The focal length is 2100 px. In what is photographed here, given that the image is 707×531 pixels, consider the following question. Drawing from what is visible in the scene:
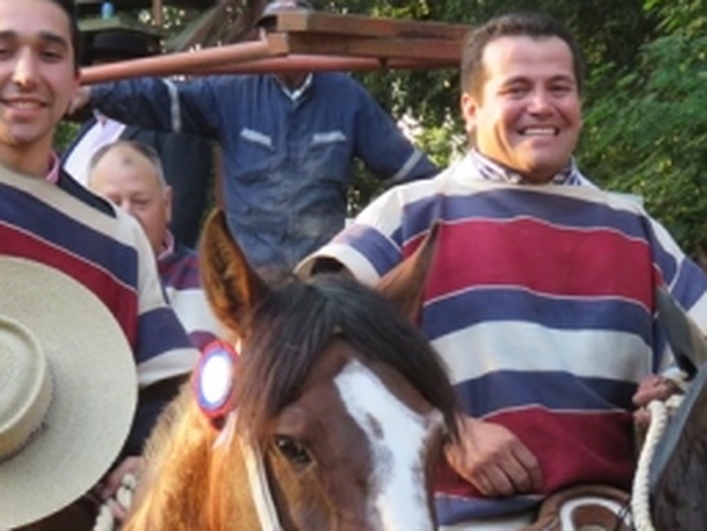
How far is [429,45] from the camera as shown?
790 cm

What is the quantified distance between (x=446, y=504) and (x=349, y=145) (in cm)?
392

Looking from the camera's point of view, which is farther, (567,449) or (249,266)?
(567,449)

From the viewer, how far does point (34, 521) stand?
4.39 metres

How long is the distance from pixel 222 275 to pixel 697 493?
4.55 ft

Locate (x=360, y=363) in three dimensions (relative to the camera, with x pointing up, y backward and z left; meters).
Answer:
(-0.16, -3.53, -0.01)

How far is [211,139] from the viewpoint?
9.32 m

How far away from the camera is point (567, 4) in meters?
15.5

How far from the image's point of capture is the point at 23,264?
4.47 metres

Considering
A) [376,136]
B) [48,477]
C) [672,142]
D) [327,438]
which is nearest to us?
[327,438]

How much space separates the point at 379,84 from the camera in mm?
16155

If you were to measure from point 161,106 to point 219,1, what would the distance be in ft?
19.1

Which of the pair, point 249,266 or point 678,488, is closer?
point 249,266

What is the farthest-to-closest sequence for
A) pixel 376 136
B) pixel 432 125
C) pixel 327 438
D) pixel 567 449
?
pixel 432 125 → pixel 376 136 → pixel 567 449 → pixel 327 438

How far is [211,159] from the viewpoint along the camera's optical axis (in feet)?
33.2

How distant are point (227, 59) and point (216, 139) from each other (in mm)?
1047

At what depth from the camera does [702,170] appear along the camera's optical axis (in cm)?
1120

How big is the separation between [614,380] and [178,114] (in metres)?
4.03

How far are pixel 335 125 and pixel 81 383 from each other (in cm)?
464

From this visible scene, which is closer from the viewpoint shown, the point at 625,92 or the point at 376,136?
the point at 376,136

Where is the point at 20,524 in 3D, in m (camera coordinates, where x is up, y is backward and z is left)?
(-0.53, -4.33, 0.69)

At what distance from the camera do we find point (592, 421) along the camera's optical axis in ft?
17.7

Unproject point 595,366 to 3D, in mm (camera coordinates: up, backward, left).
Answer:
(-260, -5417, -623)
